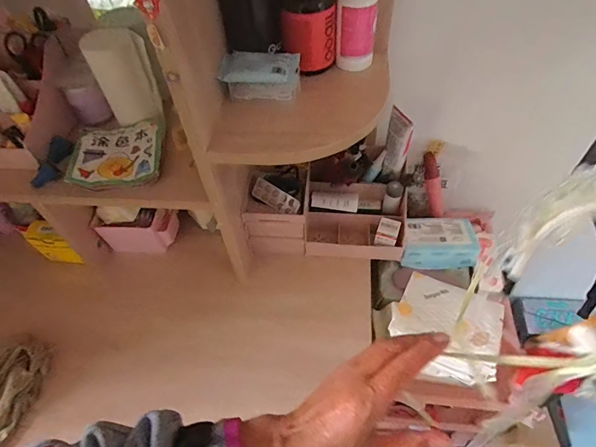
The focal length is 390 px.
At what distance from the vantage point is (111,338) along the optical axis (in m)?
0.727

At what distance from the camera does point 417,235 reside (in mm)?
759

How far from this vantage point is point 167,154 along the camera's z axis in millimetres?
596

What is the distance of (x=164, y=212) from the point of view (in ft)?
2.415

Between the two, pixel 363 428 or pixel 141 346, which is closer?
pixel 363 428

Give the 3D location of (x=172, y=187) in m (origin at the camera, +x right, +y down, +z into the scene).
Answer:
(-0.194, -0.055, 0.607)

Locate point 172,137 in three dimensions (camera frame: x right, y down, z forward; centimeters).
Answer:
(-19.9, -13.7, 62.5)

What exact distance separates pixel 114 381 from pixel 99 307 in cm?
17.2

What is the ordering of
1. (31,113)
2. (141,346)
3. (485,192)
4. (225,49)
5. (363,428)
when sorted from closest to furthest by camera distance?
(363,428)
(225,49)
(31,113)
(141,346)
(485,192)

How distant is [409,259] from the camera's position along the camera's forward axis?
743mm

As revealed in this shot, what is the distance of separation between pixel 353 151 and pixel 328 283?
0.241 meters

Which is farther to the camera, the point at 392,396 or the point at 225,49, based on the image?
the point at 225,49

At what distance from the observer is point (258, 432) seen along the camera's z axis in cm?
31.2

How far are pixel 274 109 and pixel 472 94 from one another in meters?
0.427

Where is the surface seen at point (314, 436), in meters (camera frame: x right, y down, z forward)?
(0.013, 0.160, 0.295)

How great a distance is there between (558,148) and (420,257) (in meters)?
0.356

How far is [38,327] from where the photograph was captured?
29.80 inches

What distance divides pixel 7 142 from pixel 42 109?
78 mm

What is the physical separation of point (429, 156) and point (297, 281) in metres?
0.364

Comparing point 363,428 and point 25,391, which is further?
point 25,391

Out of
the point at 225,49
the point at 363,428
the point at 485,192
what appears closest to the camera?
the point at 363,428

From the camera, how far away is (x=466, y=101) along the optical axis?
75.2 cm

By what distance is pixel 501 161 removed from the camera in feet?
2.633
